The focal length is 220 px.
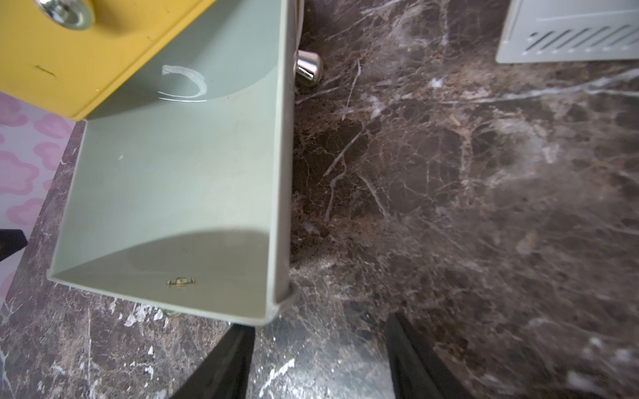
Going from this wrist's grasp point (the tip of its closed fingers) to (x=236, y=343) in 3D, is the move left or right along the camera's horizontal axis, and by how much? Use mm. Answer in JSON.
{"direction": "left", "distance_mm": 28}

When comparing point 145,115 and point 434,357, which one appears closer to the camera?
point 434,357

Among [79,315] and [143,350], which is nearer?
[143,350]

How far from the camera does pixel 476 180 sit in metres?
0.132

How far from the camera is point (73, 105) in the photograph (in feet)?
0.568

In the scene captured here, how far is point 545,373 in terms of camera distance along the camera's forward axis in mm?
101

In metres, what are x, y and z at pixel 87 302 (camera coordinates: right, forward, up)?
(-0.306, 0.297, -0.127)

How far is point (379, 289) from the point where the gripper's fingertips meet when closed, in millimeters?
60

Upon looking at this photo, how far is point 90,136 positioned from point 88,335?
24.0cm

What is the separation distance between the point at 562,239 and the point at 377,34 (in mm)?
185

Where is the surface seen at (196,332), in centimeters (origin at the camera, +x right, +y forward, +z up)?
(-10.7, 19.9, -11.0)

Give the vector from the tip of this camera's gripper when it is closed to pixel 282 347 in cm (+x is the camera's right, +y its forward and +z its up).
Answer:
(-2.5, 6.5, -4.8)

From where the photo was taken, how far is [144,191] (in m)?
0.204

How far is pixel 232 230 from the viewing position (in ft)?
0.614

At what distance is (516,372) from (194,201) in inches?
9.33

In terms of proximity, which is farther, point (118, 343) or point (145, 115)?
point (118, 343)

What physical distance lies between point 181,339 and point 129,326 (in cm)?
9.1

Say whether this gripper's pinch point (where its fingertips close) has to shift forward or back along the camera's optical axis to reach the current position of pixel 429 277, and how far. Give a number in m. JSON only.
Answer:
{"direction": "forward", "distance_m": 0.036}

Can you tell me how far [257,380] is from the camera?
0.162 m

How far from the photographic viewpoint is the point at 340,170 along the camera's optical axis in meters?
0.175

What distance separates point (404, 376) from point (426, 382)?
23mm

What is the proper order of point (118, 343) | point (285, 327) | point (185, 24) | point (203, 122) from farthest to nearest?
point (118, 343), point (203, 122), point (285, 327), point (185, 24)

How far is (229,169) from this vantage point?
199 mm

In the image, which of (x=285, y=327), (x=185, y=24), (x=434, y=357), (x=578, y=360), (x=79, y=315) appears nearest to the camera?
(x=434, y=357)

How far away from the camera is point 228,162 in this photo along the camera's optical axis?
20.0 cm

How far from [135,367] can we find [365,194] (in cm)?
27.7

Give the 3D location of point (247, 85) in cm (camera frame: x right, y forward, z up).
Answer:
(-6.6, 21.1, 10.1)
